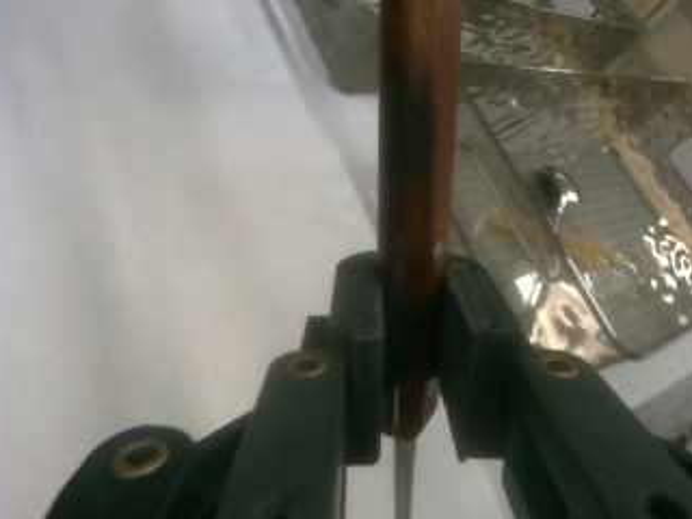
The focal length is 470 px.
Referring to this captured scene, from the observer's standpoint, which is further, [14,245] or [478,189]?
[478,189]

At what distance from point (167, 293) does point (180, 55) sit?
0.464 feet

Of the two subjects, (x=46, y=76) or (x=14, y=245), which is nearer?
(x=14, y=245)

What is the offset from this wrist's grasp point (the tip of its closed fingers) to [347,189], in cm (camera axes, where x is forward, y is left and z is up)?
(14.8, 1.3, 4.5)

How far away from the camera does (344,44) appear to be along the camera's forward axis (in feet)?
0.908

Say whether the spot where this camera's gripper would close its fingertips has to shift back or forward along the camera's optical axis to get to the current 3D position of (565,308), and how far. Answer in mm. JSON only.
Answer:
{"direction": "forward", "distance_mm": 74}

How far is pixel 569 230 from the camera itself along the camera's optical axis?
0.320 metres

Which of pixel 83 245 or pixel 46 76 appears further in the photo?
pixel 46 76

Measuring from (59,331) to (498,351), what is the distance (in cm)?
16.0

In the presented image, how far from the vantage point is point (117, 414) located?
0.166m

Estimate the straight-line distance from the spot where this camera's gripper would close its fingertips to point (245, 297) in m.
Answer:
0.110

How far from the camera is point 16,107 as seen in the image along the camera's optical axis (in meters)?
0.205

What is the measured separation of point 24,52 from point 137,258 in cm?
11.4

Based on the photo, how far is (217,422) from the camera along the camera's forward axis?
177 millimetres

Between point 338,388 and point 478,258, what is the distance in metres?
0.174

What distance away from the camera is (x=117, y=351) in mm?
176

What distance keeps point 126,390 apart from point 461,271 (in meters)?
0.136

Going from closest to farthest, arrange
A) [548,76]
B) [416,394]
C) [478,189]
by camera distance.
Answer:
[416,394] → [478,189] → [548,76]

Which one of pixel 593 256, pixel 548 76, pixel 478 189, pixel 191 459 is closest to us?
pixel 191 459

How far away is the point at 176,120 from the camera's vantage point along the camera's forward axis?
23.6 cm

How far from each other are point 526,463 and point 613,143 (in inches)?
16.27

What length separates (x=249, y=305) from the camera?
0.204m

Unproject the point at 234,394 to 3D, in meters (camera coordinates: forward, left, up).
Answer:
(0.185, 0.043, -0.053)

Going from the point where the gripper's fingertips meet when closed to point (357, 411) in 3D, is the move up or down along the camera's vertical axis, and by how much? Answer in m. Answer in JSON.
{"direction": "down", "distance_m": 0.017}

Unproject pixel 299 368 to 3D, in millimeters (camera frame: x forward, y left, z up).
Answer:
(69, 7, -16)

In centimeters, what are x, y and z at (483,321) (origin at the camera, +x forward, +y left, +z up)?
(7.4, -2.2, -1.0)

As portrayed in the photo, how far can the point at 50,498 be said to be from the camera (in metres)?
0.149
